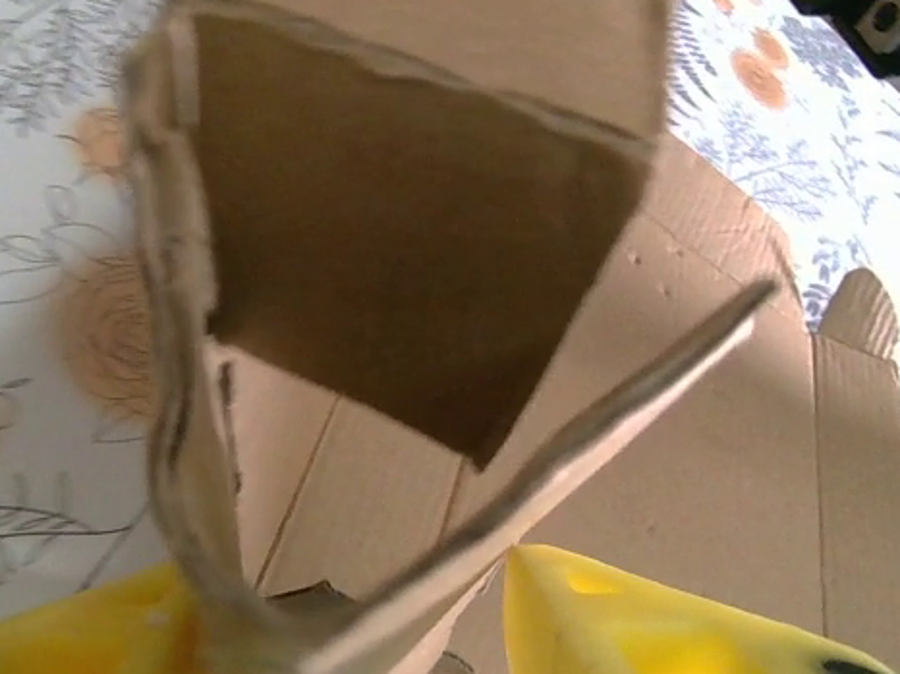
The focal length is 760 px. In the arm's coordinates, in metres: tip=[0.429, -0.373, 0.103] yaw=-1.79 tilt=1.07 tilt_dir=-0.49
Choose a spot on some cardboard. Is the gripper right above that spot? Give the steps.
Cardboard: pixel (429, 309)
Spot straight below the gripper: (207, 660)
Gap right in the picture ≈ -0.013 m, ignoring height (the point only appears right of the landing spot because of the viewpoint)
Gap up in the picture ≈ 0.014 m
Picture right, in the arm's axes = (cos(yaw), sin(yaw)) = (cos(-1.79), sin(-1.79)) = (-0.217, -0.976)
Picture up, in the arm's axes = (-sin(yaw), cos(yaw)) = (0.976, -0.217)
Move = gap right · picture right + gap up · picture up = -0.013 · (-0.217, -0.976) + 0.014 · (0.976, -0.217) = (0.016, 0.010) m
Goal = tip + move = (0.429, -0.373) + (0.016, 0.010) = (0.445, -0.363) m
Length of the move = √(0.016² + 0.010²) = 0.019 m
Lined up (within 0.02 m)? 0.019 < 0.02, so yes
